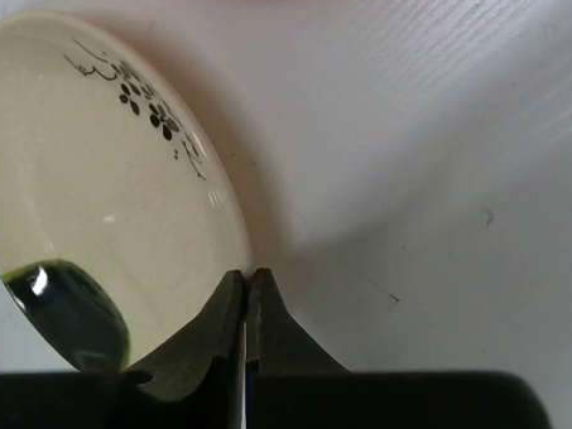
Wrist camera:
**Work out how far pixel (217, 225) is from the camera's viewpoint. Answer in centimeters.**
15.8

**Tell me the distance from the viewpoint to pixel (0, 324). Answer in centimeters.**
27.5

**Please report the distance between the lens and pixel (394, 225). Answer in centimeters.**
13.6

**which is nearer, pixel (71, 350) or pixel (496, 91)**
pixel (496, 91)

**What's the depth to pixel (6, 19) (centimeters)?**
16.3

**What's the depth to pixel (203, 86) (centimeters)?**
14.8

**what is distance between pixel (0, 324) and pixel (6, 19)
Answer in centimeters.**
18.4

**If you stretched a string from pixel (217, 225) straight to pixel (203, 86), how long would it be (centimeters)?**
4.3

